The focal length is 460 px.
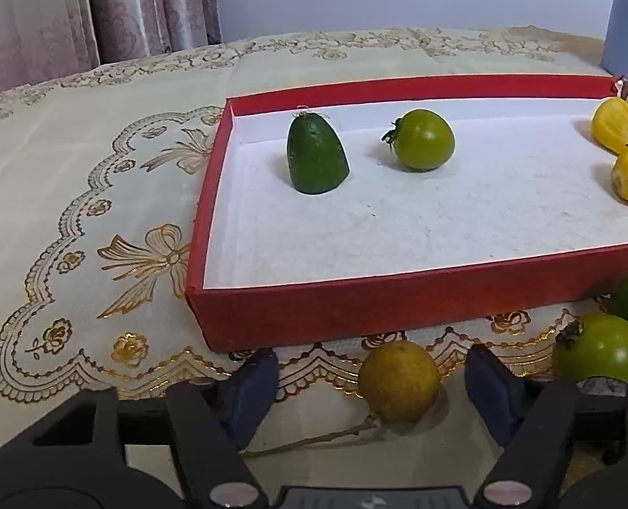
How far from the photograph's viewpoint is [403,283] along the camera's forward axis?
0.16 metres

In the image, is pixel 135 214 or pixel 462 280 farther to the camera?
pixel 135 214

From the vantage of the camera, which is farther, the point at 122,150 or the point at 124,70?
the point at 124,70

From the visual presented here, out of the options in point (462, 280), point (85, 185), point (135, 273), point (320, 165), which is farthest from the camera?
point (85, 185)

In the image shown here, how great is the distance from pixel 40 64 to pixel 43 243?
63.8cm

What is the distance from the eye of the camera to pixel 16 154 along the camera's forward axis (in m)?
0.37

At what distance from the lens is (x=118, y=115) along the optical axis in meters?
0.40

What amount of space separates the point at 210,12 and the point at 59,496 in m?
1.30

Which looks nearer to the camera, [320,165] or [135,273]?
[135,273]

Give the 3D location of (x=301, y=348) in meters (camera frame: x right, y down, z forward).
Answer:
(-0.005, 0.037, 0.179)

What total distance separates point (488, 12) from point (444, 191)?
40.19 inches

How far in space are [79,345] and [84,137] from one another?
9.85 inches

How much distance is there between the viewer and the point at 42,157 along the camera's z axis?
34.9cm

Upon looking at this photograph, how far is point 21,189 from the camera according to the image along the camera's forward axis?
310 mm

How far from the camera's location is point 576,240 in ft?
0.69

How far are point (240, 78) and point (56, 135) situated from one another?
187mm

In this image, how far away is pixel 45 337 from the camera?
0.20m

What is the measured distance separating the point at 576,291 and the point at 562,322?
0.046 feet

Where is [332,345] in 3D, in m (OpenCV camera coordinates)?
(0.007, 0.036, 0.180)

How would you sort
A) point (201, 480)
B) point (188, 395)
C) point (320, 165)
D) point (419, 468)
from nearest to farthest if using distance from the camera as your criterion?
point (201, 480) → point (188, 395) → point (419, 468) → point (320, 165)

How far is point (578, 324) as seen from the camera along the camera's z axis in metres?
0.14

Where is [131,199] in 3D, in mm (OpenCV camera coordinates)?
(-116, -34, 278)

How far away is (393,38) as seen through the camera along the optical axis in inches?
20.25
